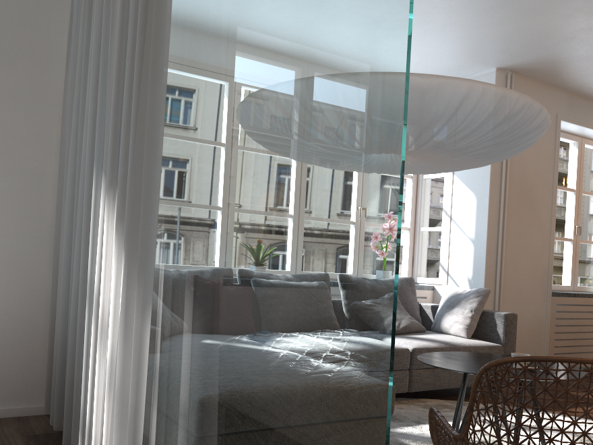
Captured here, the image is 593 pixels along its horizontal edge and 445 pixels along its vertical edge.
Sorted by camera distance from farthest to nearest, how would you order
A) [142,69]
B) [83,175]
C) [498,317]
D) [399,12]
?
[498,317] > [83,175] > [142,69] > [399,12]

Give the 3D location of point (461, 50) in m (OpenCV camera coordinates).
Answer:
(1.37, -1.42, 5.04)

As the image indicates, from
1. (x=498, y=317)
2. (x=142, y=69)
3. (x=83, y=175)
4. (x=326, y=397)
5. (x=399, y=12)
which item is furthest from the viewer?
(x=498, y=317)

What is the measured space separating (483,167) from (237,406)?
441 cm

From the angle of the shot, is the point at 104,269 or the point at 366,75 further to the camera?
the point at 104,269

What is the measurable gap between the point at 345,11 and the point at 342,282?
21.4 inches

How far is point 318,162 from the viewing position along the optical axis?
4.15 feet

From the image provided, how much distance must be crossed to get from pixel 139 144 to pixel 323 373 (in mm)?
1091

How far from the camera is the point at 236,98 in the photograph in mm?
1652

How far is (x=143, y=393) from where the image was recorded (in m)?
1.86

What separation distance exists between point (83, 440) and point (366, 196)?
1871mm

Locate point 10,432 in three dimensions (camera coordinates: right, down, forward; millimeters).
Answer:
(-1446, 1061, 2982)

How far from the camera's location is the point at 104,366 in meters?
2.25

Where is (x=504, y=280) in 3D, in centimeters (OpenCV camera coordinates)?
(190, 53, 537)

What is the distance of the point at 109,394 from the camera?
82.1 inches

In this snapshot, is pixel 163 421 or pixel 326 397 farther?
pixel 163 421

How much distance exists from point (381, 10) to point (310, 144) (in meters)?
0.31

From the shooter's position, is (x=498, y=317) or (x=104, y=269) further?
(x=498, y=317)

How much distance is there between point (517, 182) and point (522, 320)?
1.29 metres

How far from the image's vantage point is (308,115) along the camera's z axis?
4.32 feet

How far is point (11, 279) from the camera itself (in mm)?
3309

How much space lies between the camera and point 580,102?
6015 mm

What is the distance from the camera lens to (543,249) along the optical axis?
5664 millimetres
